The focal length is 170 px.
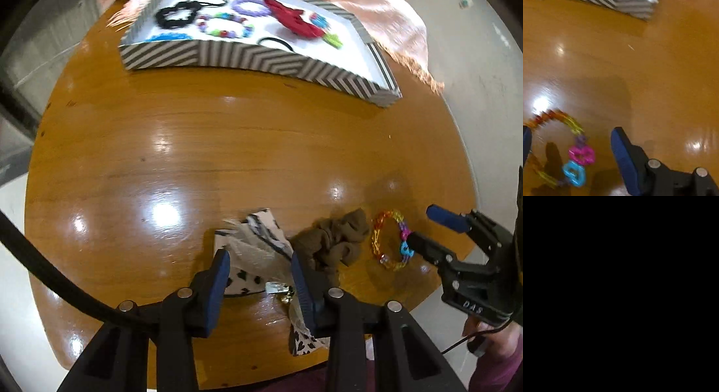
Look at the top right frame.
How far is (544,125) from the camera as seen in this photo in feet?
0.476

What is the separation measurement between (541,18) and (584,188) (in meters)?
0.200

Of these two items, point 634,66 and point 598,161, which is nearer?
point 598,161

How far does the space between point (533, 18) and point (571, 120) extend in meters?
0.139

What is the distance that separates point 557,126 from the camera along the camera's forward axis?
5.81 inches

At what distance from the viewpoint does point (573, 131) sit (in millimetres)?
149

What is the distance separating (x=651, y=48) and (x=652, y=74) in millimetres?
32

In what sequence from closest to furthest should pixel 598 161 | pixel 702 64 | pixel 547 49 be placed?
pixel 598 161, pixel 547 49, pixel 702 64

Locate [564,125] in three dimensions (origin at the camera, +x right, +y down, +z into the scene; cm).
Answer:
(-5.0, 2.6, 14.9)

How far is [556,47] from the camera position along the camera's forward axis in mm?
170

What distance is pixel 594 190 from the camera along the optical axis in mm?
138

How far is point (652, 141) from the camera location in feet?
0.527

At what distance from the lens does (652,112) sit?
169mm

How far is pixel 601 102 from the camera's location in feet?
0.533

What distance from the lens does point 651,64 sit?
0.184 meters

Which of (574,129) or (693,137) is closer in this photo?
(574,129)

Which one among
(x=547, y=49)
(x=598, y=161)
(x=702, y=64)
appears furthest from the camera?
(x=702, y=64)

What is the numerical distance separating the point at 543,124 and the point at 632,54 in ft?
0.388

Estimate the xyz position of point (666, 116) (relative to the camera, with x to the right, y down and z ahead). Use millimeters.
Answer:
(48, 19, 171)

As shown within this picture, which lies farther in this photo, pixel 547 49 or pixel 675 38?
pixel 675 38

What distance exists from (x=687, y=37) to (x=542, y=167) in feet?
0.742

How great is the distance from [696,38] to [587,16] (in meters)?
0.151

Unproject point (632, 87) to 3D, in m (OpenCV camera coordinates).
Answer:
(0.012, -0.010, 0.172)
